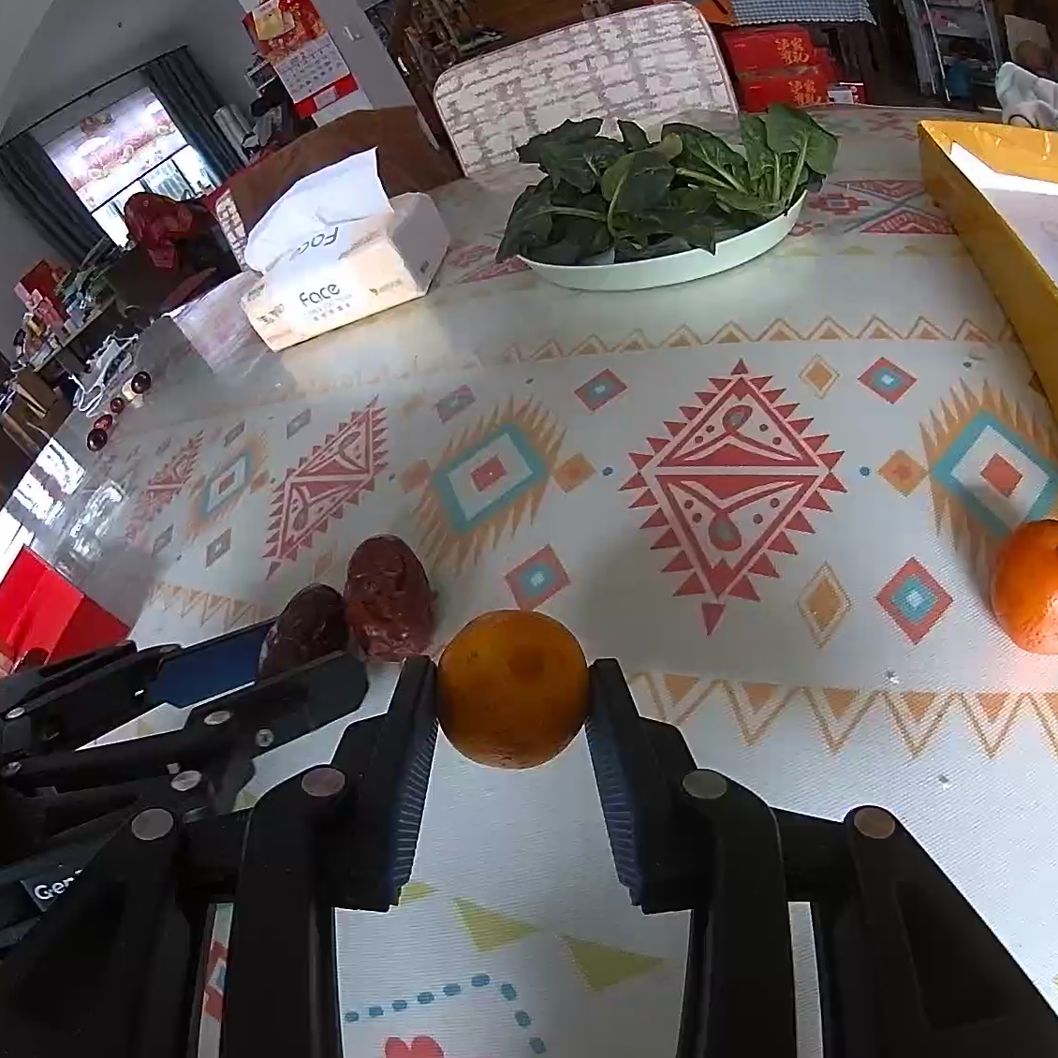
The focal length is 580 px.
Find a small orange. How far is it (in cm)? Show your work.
Position in the image: (511, 682)
Opposite edges: (513, 610), (513, 768)
Size in pixels = 768 - 610 = 158 px
Physical size: about 3.1 cm
Distance = focal length * physical size / size in pixels = 580 * 3.1 / 158 = 11.4 cm
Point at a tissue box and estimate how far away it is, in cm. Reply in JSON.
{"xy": [318, 285], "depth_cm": 35.1}
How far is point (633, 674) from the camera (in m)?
0.147
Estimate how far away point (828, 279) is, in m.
0.213
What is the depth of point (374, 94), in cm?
201.1
